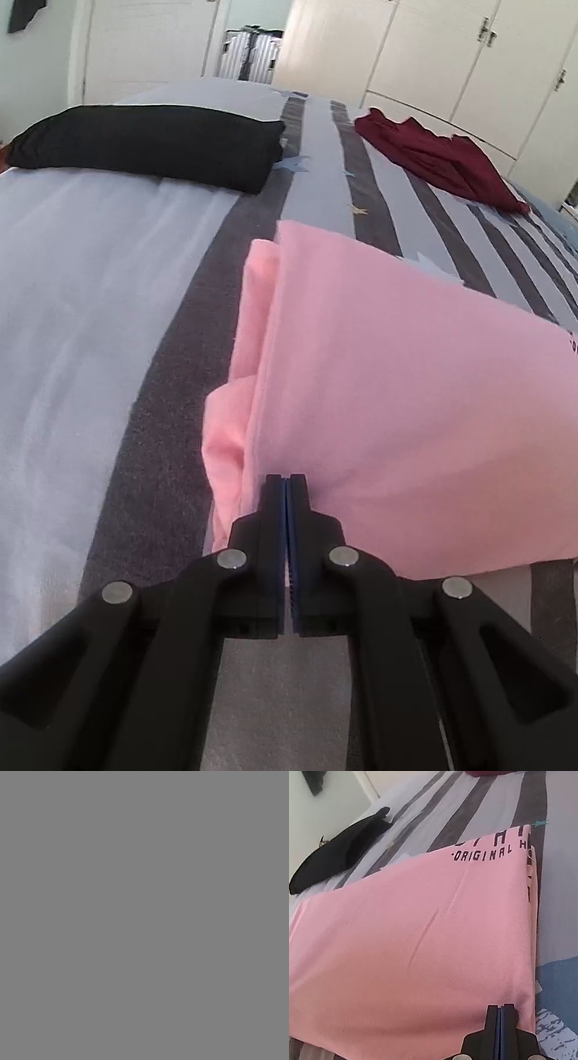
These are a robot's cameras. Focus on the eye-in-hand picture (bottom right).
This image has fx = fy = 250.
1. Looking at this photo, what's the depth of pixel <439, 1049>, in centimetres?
11.4 centimeters
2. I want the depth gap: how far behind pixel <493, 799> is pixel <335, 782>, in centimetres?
169.4 centimeters
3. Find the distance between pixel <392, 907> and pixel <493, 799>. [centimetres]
25.1 centimeters
